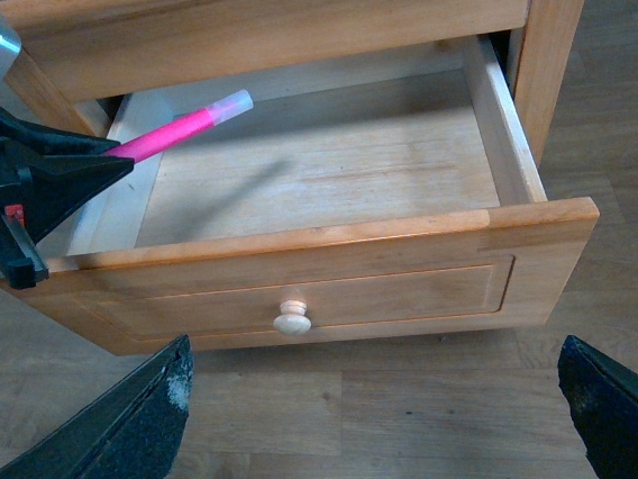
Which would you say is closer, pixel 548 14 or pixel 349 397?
pixel 548 14

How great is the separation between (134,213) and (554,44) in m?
0.383

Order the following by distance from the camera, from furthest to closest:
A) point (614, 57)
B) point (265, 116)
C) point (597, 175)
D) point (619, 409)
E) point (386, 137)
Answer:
point (614, 57) > point (597, 175) > point (265, 116) > point (386, 137) > point (619, 409)

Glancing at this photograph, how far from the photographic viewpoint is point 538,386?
0.554 meters

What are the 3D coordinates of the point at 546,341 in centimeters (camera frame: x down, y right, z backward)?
(13.6, 30.3, -58.3)

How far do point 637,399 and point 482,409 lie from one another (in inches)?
21.13

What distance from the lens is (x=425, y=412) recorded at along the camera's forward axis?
567 millimetres

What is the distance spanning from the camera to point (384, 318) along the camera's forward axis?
0.325m

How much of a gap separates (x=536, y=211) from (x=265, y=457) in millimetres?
493

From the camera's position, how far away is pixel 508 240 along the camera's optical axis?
24.3cm

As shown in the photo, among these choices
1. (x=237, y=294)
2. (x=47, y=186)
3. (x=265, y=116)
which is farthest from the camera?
(x=265, y=116)

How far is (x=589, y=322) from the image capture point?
586 mm

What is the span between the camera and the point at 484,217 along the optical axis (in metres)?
0.237

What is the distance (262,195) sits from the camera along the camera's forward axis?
43.1 cm

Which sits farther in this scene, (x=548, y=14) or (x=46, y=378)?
(x=46, y=378)

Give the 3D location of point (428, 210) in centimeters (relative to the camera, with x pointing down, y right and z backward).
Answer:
(-2.4, 9.4, -38.1)

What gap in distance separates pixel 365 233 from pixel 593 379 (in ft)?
0.547

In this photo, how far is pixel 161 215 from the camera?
17.41 inches

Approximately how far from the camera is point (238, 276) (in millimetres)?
277

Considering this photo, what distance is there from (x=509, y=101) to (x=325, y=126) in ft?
0.624

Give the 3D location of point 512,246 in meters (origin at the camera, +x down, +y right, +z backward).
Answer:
(0.004, 0.109, -0.249)

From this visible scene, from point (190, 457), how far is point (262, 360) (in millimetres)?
158

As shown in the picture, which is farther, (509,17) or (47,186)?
(509,17)
